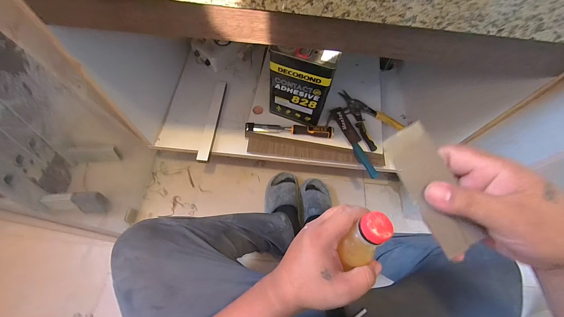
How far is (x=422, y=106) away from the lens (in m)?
0.78

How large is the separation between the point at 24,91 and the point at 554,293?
2.477ft

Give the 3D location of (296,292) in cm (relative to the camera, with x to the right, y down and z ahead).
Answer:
(1.6, 14.3, 25.2)

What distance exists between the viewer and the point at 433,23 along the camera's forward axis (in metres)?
0.30

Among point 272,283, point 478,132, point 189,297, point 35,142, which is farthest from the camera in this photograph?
point 35,142

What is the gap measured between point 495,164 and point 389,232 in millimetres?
103

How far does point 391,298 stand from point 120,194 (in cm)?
89.3

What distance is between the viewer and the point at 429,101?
743 millimetres

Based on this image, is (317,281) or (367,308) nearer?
(317,281)

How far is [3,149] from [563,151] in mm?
1260

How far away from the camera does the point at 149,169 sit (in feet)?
2.85

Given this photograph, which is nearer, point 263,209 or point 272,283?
point 272,283

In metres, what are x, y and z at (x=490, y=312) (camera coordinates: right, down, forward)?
(0.353, 0.260, 0.401)

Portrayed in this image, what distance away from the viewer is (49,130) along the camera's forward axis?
2.566 feet

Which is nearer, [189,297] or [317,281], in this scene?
[317,281]

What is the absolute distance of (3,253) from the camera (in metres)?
0.78

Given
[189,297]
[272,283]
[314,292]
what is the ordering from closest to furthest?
[314,292] < [272,283] < [189,297]

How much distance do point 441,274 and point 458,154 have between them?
1.116 ft

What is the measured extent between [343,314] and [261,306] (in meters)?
0.20

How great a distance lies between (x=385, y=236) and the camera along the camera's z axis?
0.750ft

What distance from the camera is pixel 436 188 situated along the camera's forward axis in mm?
195

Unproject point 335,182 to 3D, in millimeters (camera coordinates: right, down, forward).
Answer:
(203, 90, 892)

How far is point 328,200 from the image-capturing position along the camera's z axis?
0.81m
